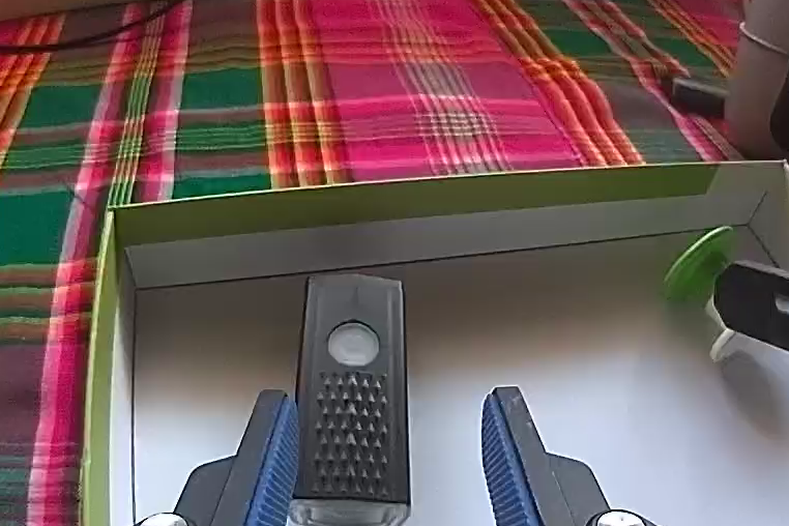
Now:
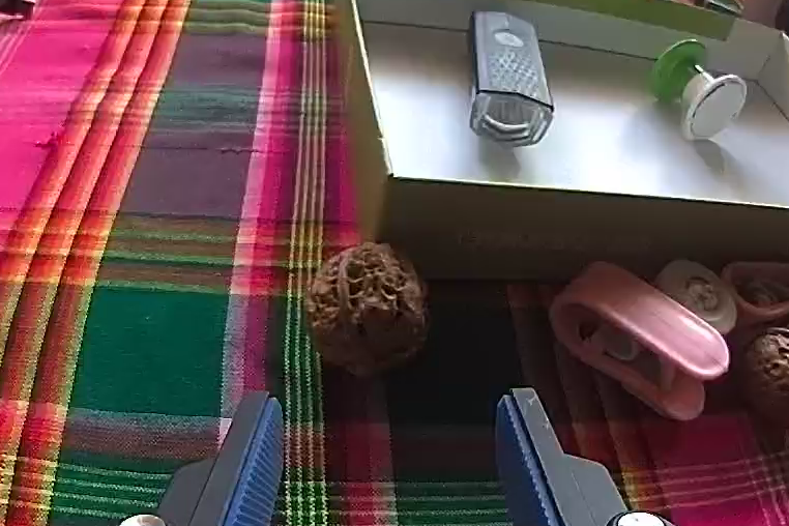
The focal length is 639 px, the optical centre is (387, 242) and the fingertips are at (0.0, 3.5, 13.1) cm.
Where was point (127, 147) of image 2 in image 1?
out of view
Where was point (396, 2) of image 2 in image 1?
[199, 262]
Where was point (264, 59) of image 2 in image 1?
[40, 390]
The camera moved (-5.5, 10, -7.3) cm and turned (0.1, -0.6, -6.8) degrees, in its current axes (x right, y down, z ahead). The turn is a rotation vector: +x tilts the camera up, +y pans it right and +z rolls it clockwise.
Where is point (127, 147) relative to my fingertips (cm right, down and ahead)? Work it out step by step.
Same point in image 1: out of view, so can't triangulate
Depth by eye ≈ 19.0 cm
Right of the camera ≈ -8.3 cm
Down from the camera ≈ -3.0 cm
From the fingertips = (right, down, depth) - fingertips = (-8.3, -3.0, 19.0) - (0.0, 3.5, 13.1) = (-8.3, -6.5, 5.9) cm
Would the fingertips close on that exact spot? no
